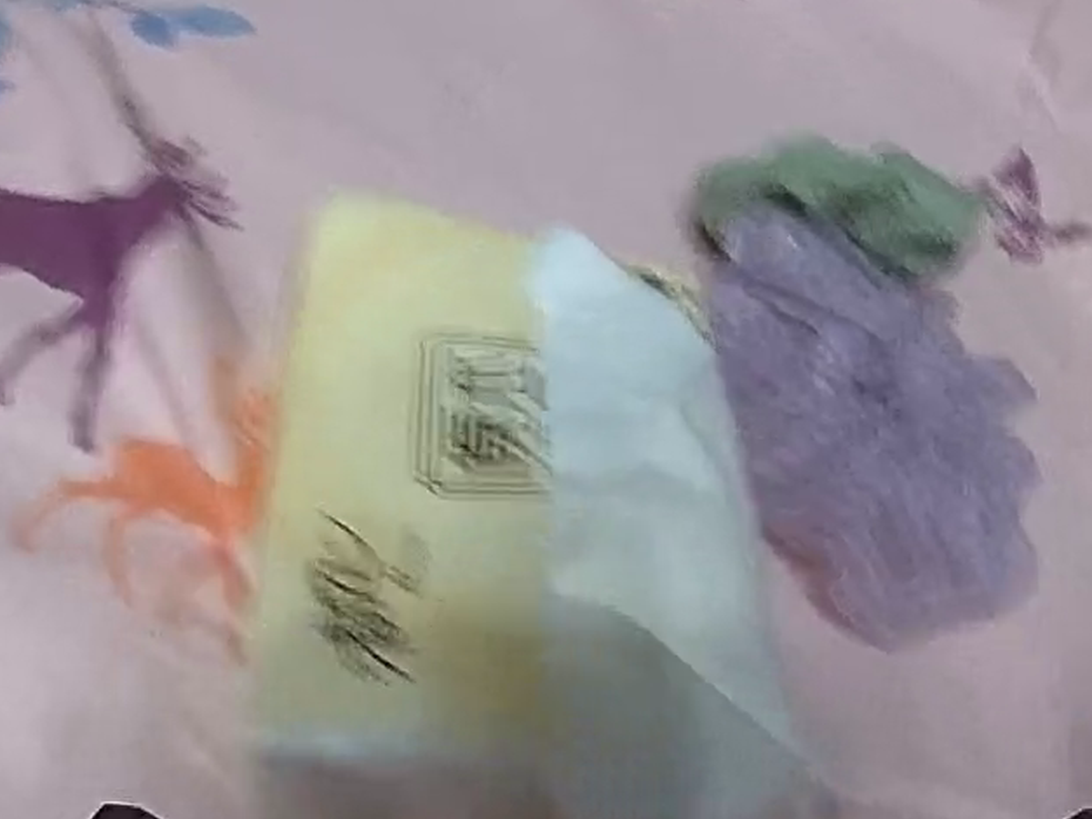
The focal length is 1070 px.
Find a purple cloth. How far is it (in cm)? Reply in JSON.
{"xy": [880, 431], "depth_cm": 25.2}
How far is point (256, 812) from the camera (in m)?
0.182
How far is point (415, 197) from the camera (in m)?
0.291
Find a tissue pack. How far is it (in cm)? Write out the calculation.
Position in the image: (432, 518)
Endpoints: (260, 565), (768, 631)
Apparent size = √((768 - 260)² + (631 - 565)²) = 512 px
Physical size ≈ 8.5 cm
Depth = focal length × physical size / apparent size = 1070 × 8.5 / 512 = 17.8 cm
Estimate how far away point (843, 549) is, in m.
0.241
